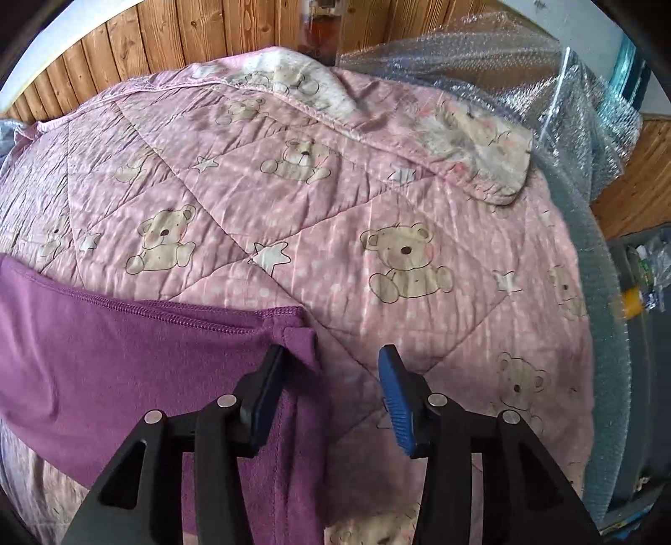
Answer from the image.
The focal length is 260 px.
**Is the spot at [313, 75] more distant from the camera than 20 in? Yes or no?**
No.

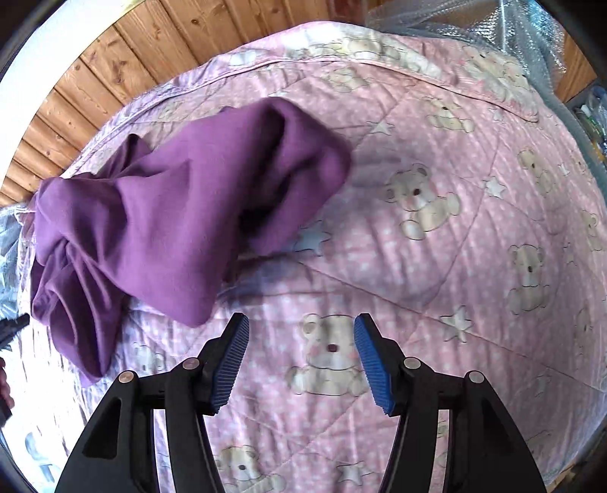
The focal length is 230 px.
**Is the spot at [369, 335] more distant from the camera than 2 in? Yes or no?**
Yes.

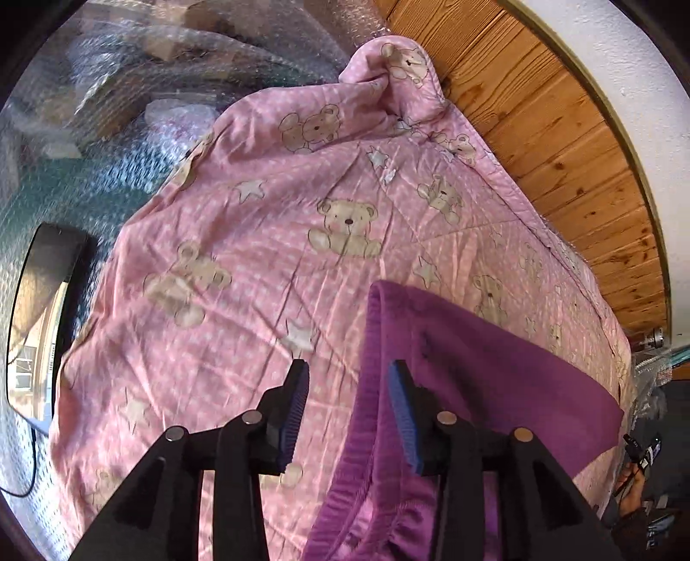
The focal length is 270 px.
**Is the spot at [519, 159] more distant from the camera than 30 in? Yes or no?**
No.

